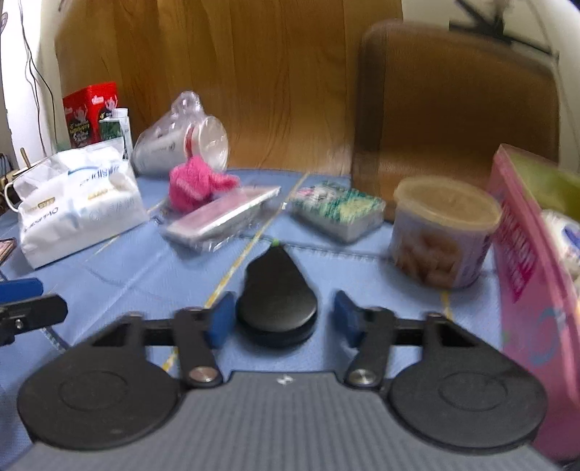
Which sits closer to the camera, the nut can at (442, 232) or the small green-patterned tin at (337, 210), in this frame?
The nut can
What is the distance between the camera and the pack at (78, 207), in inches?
Approximately 8.8 inches
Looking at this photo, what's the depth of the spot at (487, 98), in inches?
Approximately 10.7 inches
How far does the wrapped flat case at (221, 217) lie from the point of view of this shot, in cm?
Approximately 23.4 centimeters
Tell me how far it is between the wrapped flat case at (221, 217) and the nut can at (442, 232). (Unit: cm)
Approximately 17.7 centimeters
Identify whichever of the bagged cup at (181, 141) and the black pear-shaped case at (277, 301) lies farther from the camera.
The bagged cup
